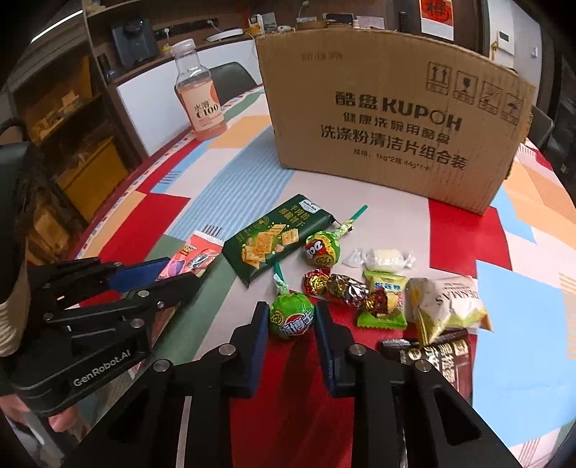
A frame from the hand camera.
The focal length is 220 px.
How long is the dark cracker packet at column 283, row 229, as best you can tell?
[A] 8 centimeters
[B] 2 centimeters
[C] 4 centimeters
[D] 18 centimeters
A
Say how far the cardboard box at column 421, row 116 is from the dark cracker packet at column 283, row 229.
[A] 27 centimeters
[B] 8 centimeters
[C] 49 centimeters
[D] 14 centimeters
D
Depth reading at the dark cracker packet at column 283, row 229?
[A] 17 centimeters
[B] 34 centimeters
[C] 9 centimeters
A
